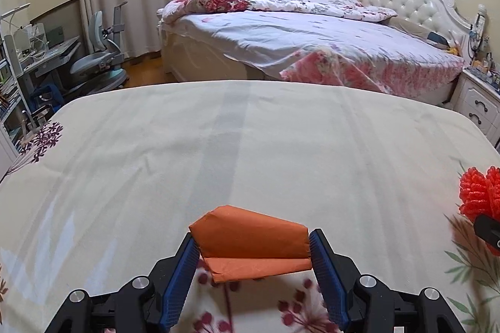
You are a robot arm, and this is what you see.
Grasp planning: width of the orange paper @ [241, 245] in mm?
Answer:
Around 33 millimetres, I'd say.
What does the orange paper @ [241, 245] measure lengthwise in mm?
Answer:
Estimated 53 millimetres.
